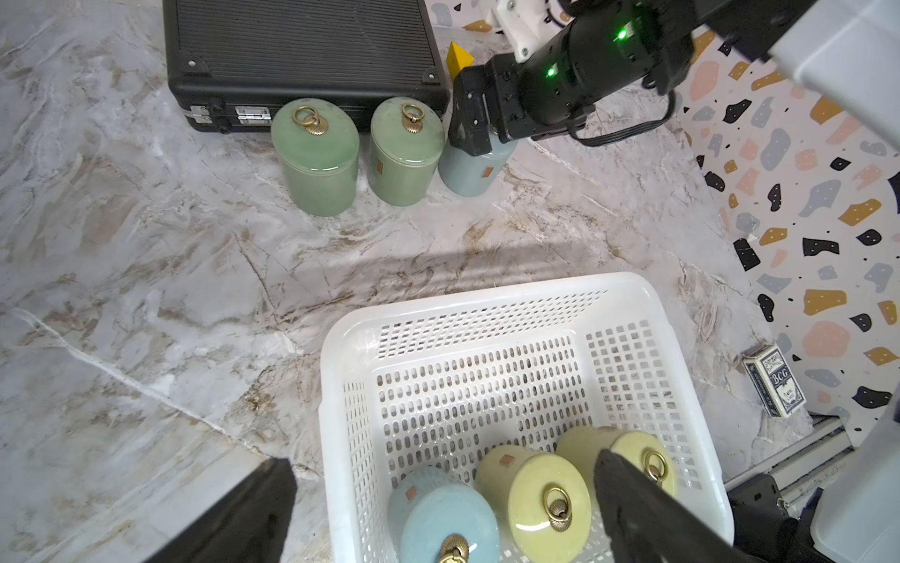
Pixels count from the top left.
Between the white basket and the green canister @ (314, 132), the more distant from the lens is the white basket.
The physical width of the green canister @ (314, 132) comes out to 0.075 meters.
